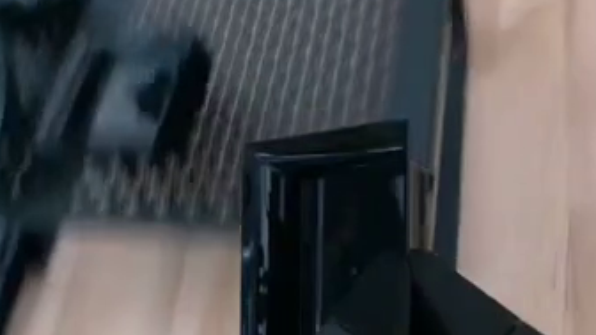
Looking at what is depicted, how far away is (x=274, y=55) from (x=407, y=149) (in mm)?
163

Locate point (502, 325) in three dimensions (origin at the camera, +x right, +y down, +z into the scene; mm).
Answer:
(27, 20, 71)

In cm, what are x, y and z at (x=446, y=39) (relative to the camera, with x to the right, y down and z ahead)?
(6.7, -5.7, 25.2)

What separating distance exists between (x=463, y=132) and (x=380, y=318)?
0.321 metres

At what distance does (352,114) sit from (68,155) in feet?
0.465

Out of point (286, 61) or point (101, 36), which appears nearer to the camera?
point (286, 61)

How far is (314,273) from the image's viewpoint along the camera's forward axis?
13.3 cm

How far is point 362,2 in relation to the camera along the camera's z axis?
0.271 metres

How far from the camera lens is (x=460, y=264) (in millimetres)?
340

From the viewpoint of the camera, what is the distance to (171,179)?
264 mm

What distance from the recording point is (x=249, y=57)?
28.0 centimetres

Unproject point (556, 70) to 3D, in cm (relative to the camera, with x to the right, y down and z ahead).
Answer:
(17.5, -6.6, 37.3)

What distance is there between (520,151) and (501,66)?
6.8 cm

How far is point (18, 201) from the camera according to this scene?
290 mm

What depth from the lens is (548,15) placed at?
393mm

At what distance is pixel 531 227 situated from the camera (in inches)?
13.16

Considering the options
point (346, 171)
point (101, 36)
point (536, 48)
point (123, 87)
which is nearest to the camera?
point (346, 171)

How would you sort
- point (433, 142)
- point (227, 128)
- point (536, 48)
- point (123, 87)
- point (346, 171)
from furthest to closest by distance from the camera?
point (536, 48) > point (123, 87) > point (227, 128) > point (433, 142) > point (346, 171)

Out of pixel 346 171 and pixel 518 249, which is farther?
pixel 518 249

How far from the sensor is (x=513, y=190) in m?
0.348

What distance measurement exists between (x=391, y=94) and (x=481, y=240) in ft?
0.470

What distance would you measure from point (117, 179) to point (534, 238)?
0.768 feet

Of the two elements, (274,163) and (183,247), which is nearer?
(274,163)
